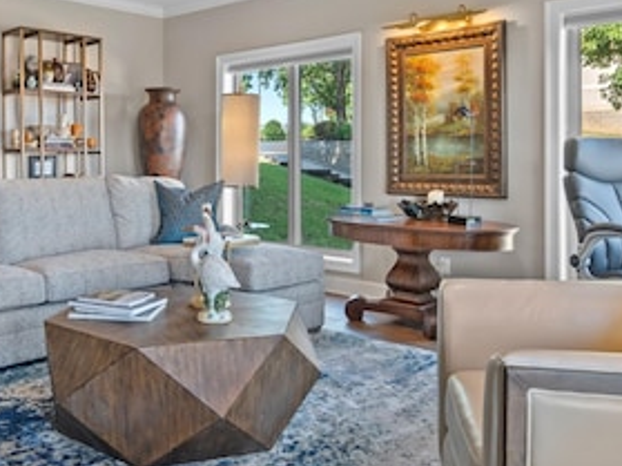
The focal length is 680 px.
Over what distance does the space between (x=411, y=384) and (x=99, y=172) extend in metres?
3.80

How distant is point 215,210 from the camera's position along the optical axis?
4928 millimetres

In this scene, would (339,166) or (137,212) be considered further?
(339,166)

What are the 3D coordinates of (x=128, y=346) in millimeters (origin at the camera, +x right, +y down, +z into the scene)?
(-623, 381, 2269)

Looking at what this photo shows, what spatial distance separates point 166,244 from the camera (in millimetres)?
4513

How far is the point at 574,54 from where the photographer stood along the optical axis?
14.4 feet

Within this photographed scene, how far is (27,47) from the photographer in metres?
5.42

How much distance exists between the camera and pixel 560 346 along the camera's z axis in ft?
6.45

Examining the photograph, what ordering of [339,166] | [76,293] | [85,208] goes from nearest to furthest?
1. [76,293]
2. [85,208]
3. [339,166]

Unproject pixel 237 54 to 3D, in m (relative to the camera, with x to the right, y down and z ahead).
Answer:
(-0.67, -1.60, 5.96)

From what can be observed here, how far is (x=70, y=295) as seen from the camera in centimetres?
359

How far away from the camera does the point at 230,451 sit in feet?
7.97

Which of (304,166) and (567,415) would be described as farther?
(304,166)

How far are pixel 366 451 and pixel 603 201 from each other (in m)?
1.88

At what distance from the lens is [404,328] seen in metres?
4.42

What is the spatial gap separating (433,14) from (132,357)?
11.5ft

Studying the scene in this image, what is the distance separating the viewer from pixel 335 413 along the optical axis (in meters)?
2.91

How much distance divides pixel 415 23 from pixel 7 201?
9.83ft

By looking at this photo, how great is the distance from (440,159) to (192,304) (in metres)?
2.60

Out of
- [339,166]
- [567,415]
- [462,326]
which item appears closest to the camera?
[567,415]

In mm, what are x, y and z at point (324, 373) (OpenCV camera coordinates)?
(43, 674, 3423)

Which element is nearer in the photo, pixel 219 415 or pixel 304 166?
pixel 219 415

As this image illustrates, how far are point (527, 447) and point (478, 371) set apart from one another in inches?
30.0
